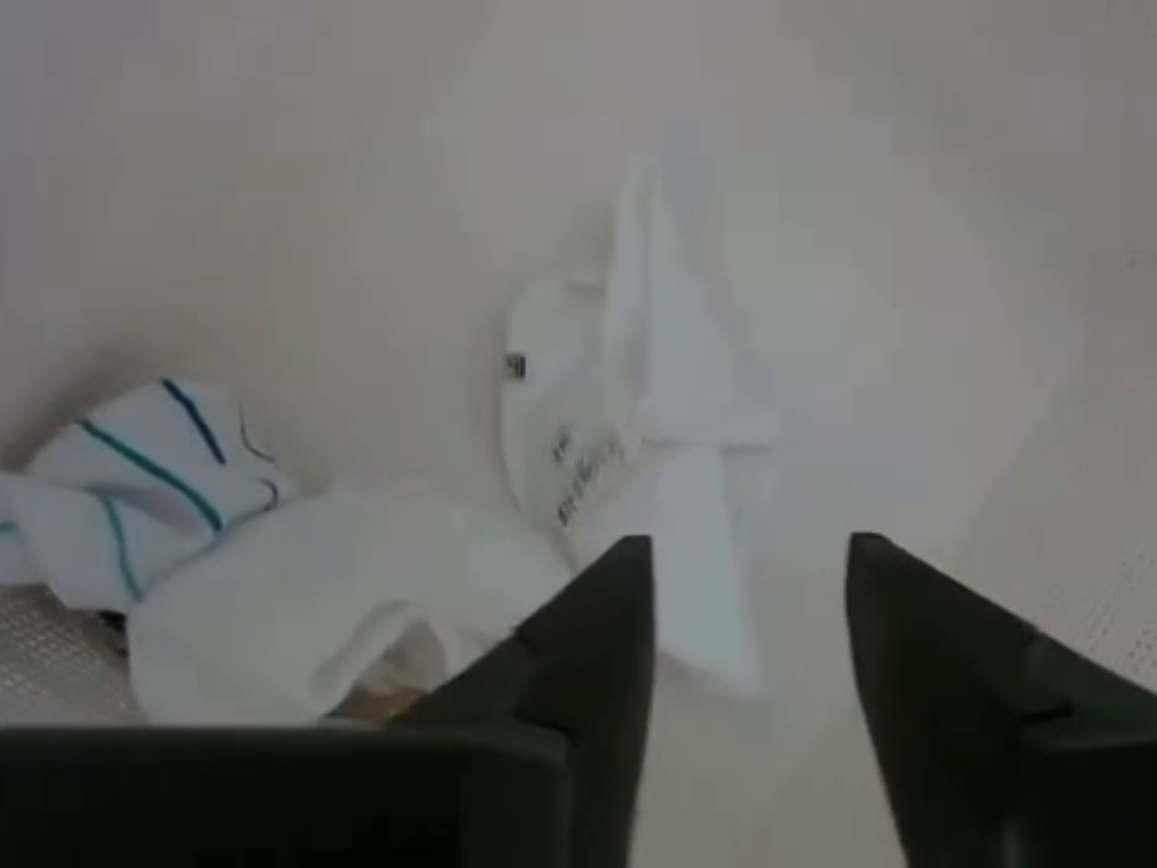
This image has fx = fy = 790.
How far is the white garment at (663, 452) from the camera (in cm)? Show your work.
Real size ≈ 9.5 cm
Edges: (530, 521), (766, 400)
Size in pixels = √((766 − 530)² + (521 − 400)²) = 265 px
Depth = focal length × real size / size in pixels = 790 × 9.5 / 265 = 28.3 cm
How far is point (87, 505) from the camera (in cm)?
17.9
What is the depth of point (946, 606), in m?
0.08
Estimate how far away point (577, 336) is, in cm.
26.6
